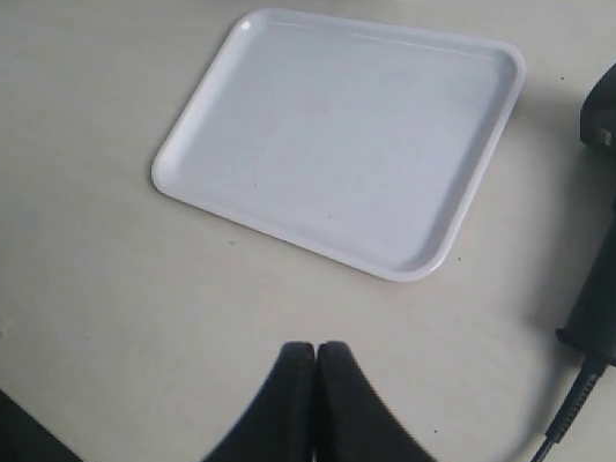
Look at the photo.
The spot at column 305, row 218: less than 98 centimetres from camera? yes
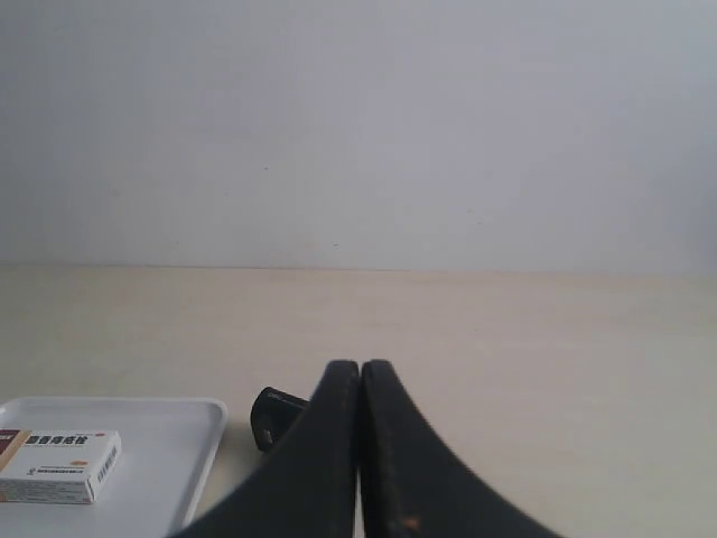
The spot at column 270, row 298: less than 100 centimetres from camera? yes
